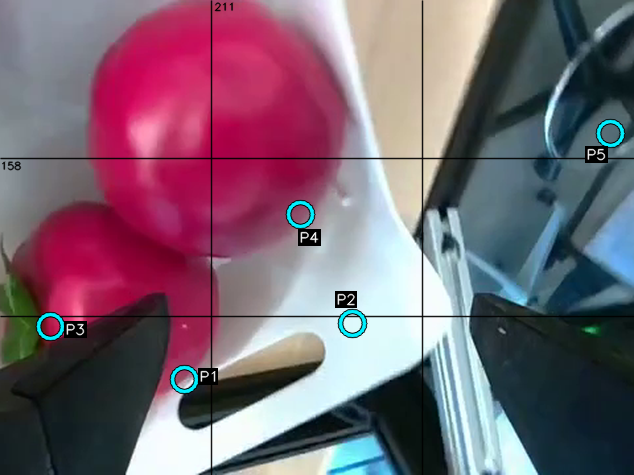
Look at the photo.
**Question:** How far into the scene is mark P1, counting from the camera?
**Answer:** 0.139 meters

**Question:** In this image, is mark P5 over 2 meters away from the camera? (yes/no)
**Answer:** no

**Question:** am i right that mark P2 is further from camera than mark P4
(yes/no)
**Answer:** yes

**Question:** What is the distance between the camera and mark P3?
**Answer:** 0.106 meters

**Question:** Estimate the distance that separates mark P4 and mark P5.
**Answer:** 1.402 meters

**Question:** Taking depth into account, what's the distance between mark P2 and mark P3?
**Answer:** 0.091 meters

